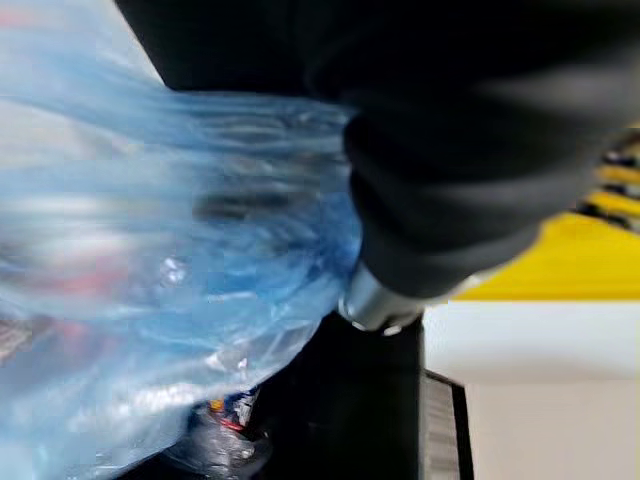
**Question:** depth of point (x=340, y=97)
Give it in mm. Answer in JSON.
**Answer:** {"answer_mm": 69}

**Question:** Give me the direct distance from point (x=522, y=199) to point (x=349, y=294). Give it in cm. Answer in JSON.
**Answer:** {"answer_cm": 7.1}

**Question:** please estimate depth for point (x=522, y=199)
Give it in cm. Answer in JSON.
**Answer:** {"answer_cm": 6.5}

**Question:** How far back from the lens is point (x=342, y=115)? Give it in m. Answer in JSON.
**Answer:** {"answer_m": 0.122}

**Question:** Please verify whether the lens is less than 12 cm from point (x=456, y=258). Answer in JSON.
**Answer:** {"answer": true}

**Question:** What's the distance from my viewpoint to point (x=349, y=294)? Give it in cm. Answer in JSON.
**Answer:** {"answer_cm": 12.3}

